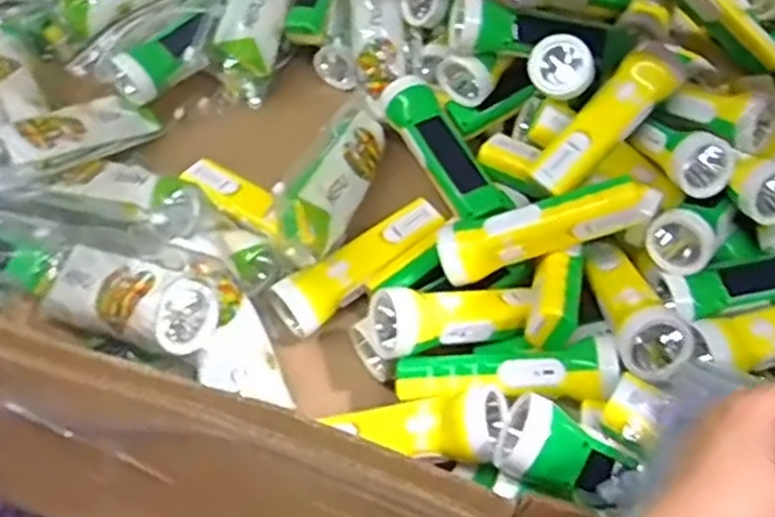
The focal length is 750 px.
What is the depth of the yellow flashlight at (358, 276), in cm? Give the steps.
Endpoints: (278, 318), (445, 218)
Actual size ≈ 17.6 cm
Apparent size = √((445 - 278)² + (318 - 218)²) = 195 px
Distance from the camera = focal length · actual size / apparent size = 750 · 17.6 / 195 = 67.7 cm
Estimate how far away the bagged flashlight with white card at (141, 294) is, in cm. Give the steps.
Endpoints: (55, 274), (217, 329)
Actual size ≈ 13.5 cm
Apparent size = √((217 - 55)² + (329 - 274)²) = 171 px
Distance from the camera = focal length · actual size / apparent size = 750 · 13.5 / 171 = 59.2 cm
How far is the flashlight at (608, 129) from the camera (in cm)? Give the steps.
Endpoints: (673, 52), (538, 186)
Actual size ≈ 17.1 cm
Apparent size = √((673 - 538)² + (186 - 52)²) = 190 px
Distance from the camera = focal length · actual size / apparent size = 750 · 17.1 / 190 = 67.5 cm
